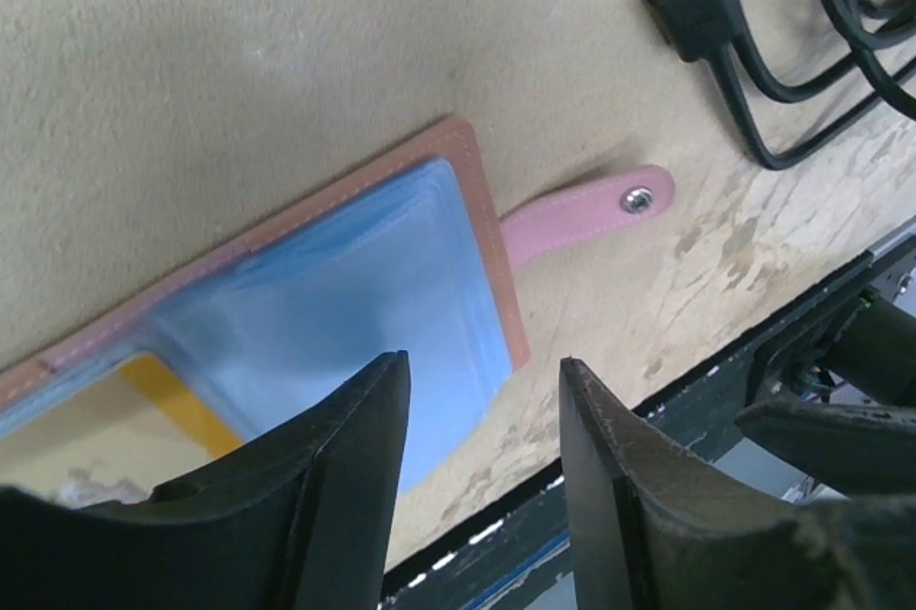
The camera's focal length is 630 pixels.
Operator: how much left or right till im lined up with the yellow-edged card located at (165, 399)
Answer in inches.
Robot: 2.7 left
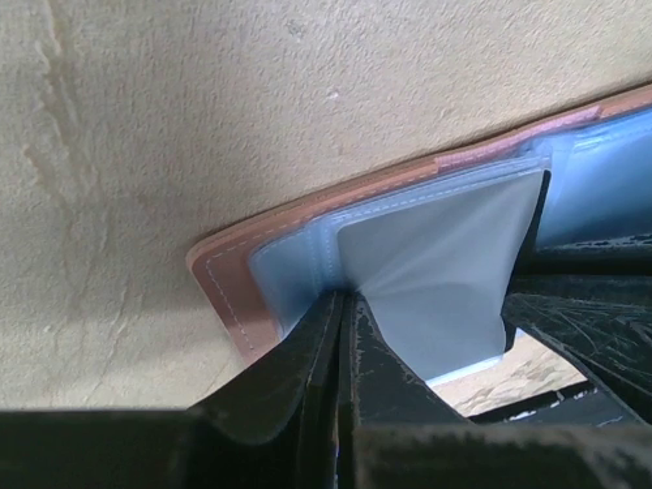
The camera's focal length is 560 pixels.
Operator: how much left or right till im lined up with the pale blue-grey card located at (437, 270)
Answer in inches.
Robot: 1.0 right
